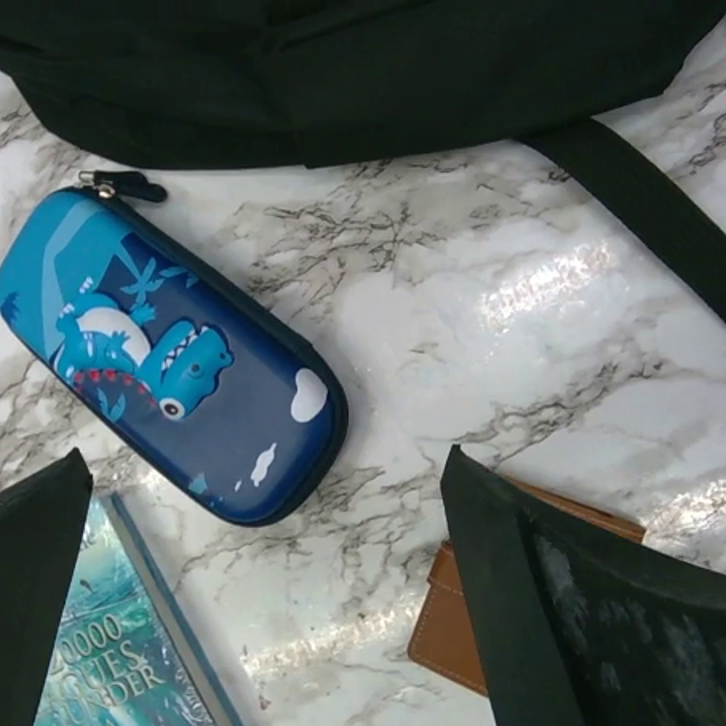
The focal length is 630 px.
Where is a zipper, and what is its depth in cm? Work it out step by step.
Pixel: (109, 183)
Edge pixels: (78, 180), (165, 189)
Span in pixels = sqrt((165 - 78)**2 + (189 - 180)**2) = 87 px
Actual span ~ 5.1 cm
Depth = focal length * actual span / span in pixels = 630 * 5.1 / 87 = 36.9 cm
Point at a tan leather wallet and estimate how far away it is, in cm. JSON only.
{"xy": [442, 646], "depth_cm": 31.1}
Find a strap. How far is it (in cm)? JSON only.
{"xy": [616, 175], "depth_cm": 27.6}
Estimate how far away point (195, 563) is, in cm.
36.9
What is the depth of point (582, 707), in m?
0.079
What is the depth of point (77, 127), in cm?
37.2
